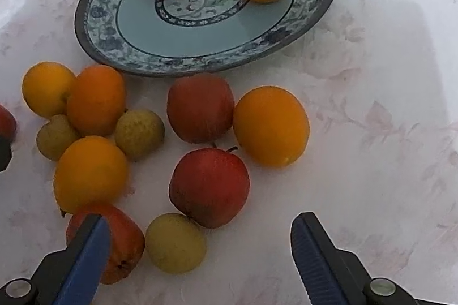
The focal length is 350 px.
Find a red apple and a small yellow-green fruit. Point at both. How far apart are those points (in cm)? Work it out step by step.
Red apple: pixel (209, 181), depth ≈ 12.8 cm
Small yellow-green fruit: pixel (175, 243), depth ≈ 12.7 cm
Gap across the image ≈ 2.7 cm
Depth gap = 12.8 − 12.7 = 0.1 cm
Distance = √(gap across the image² + depth gap²) = √(2.7² + 0.1²) = 2.7 cm
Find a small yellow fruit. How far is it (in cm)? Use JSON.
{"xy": [55, 135], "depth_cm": 16.7}
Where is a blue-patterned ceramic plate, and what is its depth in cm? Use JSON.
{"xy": [203, 28], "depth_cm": 20.5}
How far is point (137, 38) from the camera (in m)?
0.213
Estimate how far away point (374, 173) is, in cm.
14.1
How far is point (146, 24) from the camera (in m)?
0.219
